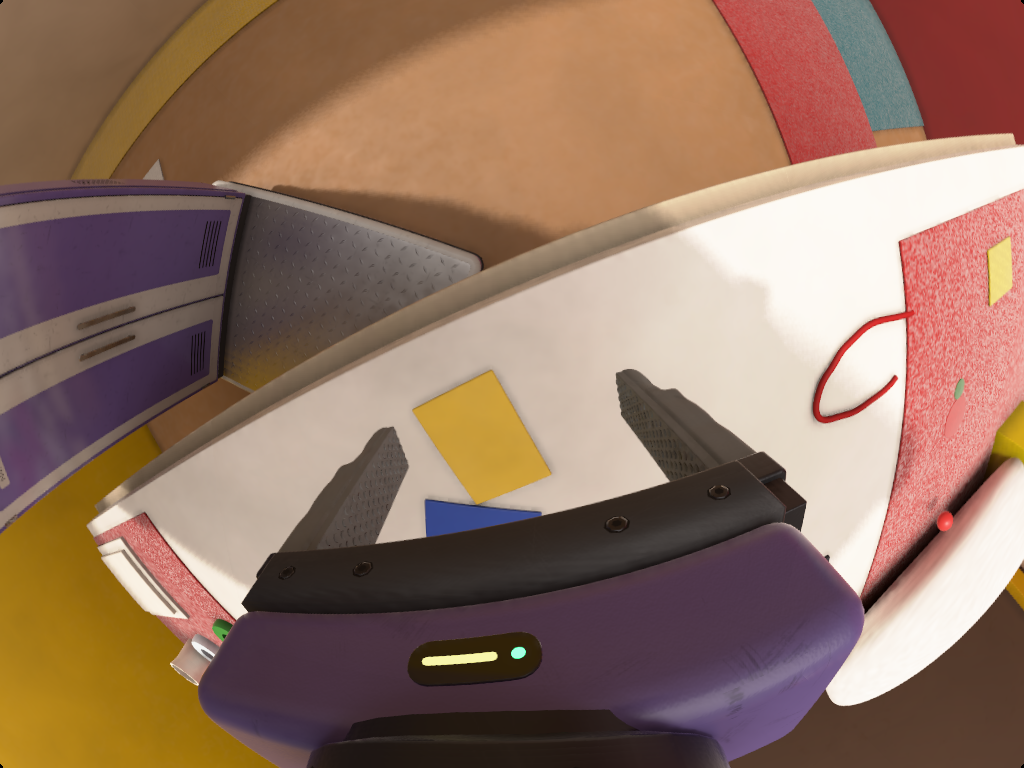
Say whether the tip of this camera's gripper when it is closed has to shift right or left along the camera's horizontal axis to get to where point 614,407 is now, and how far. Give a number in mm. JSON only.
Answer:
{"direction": "right", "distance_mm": 71}

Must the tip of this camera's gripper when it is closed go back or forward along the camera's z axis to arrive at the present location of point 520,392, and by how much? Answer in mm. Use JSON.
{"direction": "forward", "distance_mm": 68}

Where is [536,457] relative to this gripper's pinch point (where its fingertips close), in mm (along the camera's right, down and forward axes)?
(19, 33, 81)

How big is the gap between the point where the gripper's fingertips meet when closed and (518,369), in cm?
6.8

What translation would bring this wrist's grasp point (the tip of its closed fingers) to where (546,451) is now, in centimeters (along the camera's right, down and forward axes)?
(2.6, 2.9, 8.3)

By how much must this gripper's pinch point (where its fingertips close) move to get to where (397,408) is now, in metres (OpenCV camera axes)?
(-0.078, -0.001, 0.076)

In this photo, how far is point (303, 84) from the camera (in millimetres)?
731

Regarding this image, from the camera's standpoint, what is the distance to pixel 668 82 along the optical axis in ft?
2.342

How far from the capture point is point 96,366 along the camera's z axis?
385 mm

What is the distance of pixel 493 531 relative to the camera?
0.072 metres

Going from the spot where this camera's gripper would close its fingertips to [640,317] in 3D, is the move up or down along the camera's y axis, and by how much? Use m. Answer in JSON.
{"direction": "up", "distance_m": 0.061}

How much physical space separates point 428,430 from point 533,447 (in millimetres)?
74

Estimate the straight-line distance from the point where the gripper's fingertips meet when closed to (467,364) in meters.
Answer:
0.075

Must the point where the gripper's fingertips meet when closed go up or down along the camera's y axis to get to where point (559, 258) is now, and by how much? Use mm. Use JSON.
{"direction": "up", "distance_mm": 110}

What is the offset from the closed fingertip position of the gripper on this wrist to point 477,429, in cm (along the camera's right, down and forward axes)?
(-2.2, 1.2, 7.5)

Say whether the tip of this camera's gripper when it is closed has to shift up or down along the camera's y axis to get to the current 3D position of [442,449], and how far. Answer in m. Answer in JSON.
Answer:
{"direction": "down", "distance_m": 0.028}

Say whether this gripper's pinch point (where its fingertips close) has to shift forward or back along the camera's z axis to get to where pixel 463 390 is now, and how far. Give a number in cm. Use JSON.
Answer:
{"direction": "forward", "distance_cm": 6.6}

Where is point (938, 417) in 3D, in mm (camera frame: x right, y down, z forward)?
(487, 38, 240)

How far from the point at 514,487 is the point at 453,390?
86 millimetres

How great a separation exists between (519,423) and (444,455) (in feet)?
0.196
